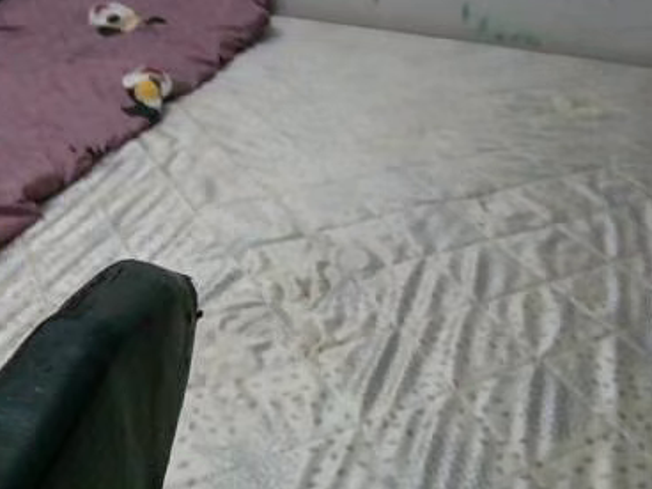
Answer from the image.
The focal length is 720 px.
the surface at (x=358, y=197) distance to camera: 90.6 cm
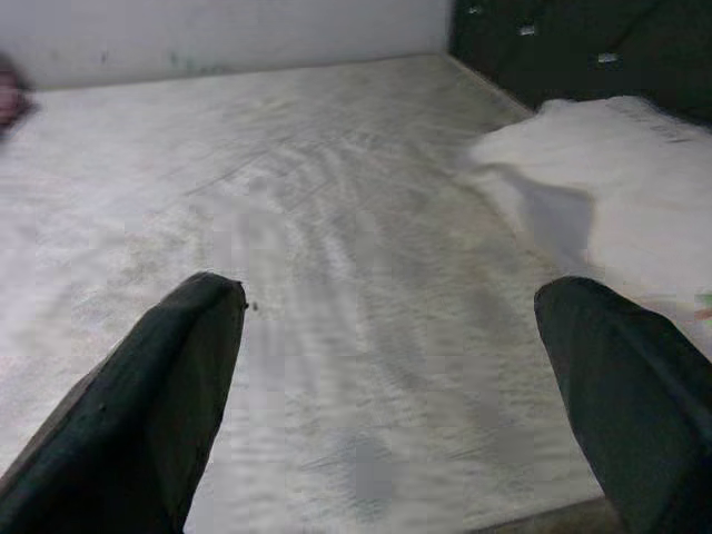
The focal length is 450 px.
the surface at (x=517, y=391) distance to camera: 51.9 cm
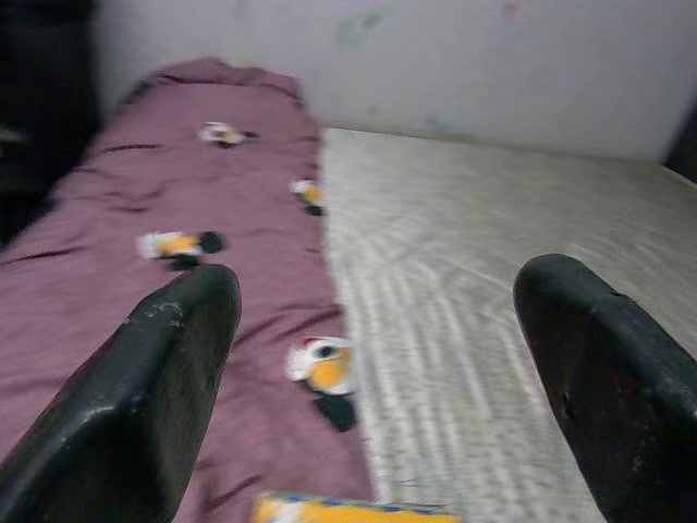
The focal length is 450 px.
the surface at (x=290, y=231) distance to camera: 77.0 cm
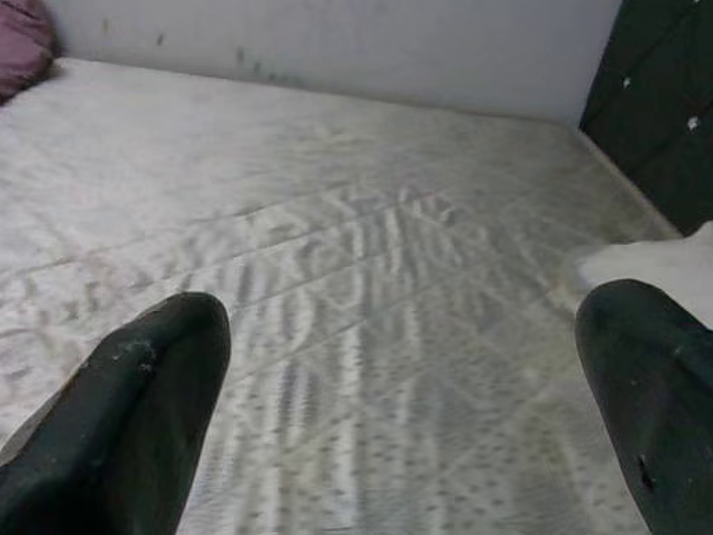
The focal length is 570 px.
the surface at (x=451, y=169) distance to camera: 105.8 cm
